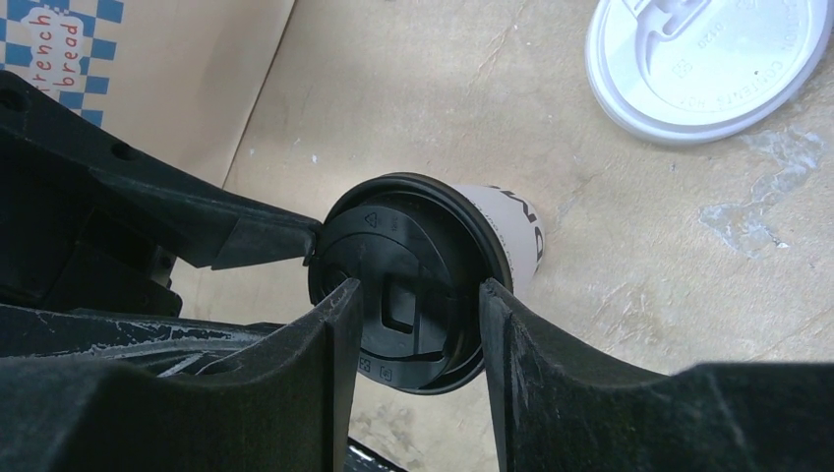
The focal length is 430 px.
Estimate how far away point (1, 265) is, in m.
0.136
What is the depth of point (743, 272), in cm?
20.3
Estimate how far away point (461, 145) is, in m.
0.263
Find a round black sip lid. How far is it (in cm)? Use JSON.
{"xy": [406, 240], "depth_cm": 14.6}
